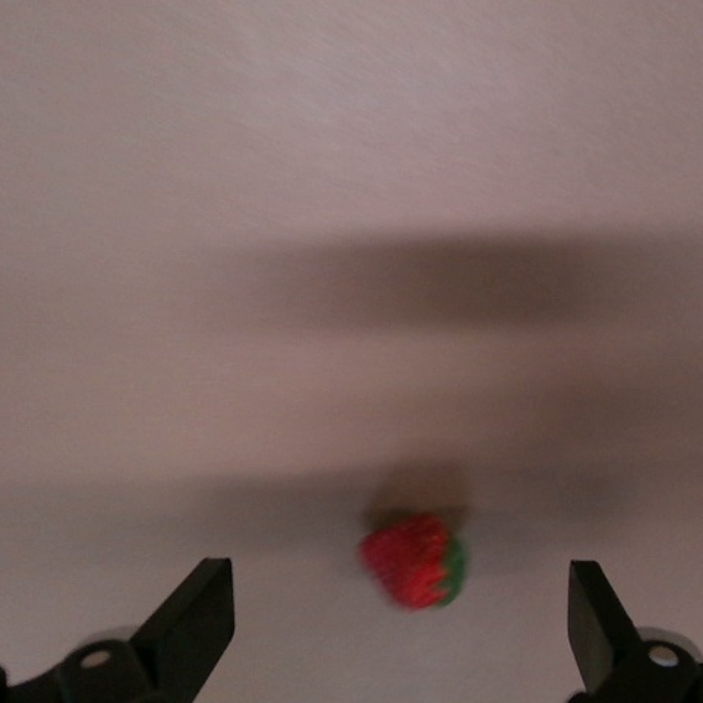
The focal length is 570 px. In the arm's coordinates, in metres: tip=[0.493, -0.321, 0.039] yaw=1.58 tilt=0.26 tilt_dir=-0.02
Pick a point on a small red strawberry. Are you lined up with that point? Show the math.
Small red strawberry: pixel (415, 557)
Where the gripper would land: (409, 489)
Error right in the picture ≈ 0.002 m
Error up in the picture ≈ -0.016 m
Picture right, in the arm's axes = (cos(yaw), sin(yaw)) = (cos(1.58), sin(1.58)) = (-0.009, 1.000)
Picture up, in the arm's axes = (-sin(yaw), cos(yaw)) = (-1.000, -0.009)
Move = error right × picture right + error up × picture up = 0.002 × (-0.009, 1.000) + (-0.016) × (-1.000, -0.009) = (0.016, 0.002) m
New position = tip + move = (0.493, -0.321) + (0.016, 0.002) = (0.509, -0.319) m
Distance to move = √(0.016² + 0.002²) = 0.016 m
Lined up (within 0.02 m)? 0.016 < 0.02, so yes
